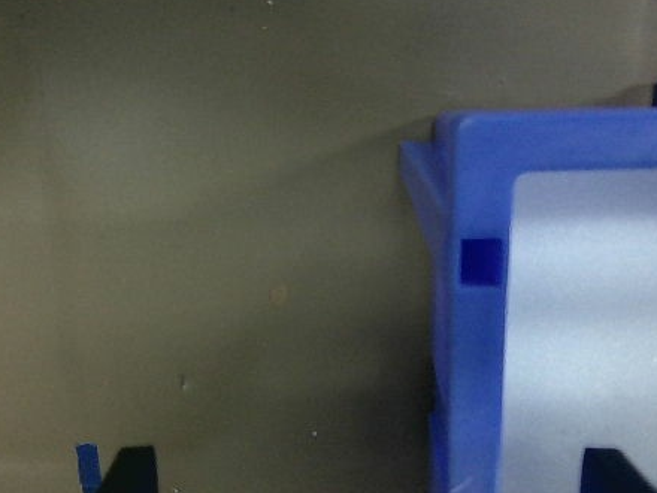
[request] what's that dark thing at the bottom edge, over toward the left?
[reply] a gripper fingertip
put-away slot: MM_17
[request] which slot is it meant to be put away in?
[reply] it's meant to go in slot MM_17.
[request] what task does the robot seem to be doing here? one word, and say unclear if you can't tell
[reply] unclear
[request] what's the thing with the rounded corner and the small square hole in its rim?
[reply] it looks like a blue plastic box or frame around a pale, whitish panel.
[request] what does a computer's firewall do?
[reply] it filters network traffic and blocks connections that aren't allowed.
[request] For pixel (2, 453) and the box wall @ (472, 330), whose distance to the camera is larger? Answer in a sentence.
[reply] Between pixel (2, 453) and the box wall @ (472, 330), the one lying at greater depth is pixel (2, 453).
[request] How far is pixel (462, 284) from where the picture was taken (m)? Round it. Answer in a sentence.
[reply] In camera coordinates, pixel (462, 284) has a depth of 0.14 m.
